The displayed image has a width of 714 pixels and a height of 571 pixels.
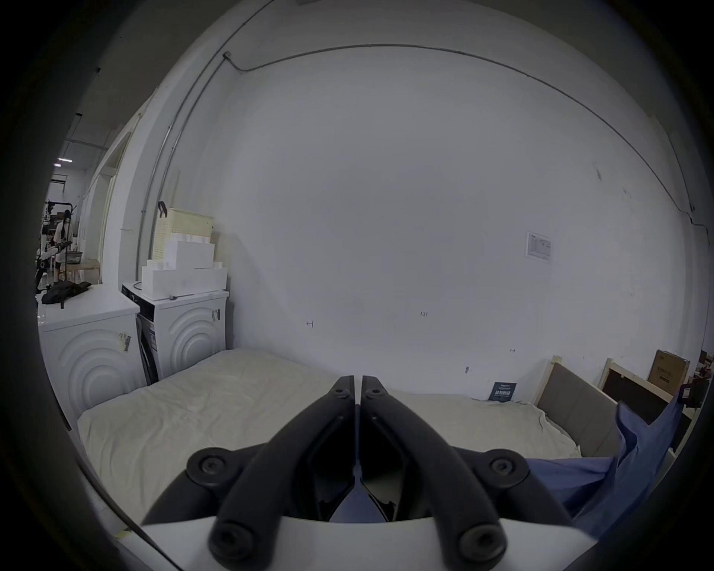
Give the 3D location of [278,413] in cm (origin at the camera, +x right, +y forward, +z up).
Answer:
(-32.9, 73.3, -53.1)

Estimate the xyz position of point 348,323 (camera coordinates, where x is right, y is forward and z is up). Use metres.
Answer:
(-0.056, 1.208, -0.218)

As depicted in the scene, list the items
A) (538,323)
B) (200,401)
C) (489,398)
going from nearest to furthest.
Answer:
(200,401)
(538,323)
(489,398)

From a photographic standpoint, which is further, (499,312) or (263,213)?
(263,213)

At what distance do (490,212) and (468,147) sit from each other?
0.431m

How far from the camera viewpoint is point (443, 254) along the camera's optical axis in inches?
42.49

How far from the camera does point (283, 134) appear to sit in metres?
1.227

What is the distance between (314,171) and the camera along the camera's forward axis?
47.03 inches

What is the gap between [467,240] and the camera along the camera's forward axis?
104.6cm

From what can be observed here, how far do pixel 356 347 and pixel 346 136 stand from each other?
132.6 centimetres

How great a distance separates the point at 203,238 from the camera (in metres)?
1.038

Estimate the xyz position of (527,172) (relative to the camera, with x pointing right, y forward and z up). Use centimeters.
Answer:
(107.1, 92.2, 71.9)

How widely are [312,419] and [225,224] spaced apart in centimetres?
171.1

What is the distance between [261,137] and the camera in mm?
1266

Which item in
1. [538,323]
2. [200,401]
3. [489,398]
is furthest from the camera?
[489,398]

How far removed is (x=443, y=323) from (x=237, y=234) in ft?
4.897

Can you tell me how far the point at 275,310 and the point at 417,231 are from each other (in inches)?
39.29

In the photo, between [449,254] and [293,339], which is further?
[293,339]

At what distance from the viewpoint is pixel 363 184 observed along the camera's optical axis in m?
1.140

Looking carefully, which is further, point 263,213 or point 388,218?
point 263,213

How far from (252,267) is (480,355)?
61.14 inches

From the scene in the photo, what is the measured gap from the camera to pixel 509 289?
1.009 metres

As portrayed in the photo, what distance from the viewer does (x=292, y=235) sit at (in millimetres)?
1249
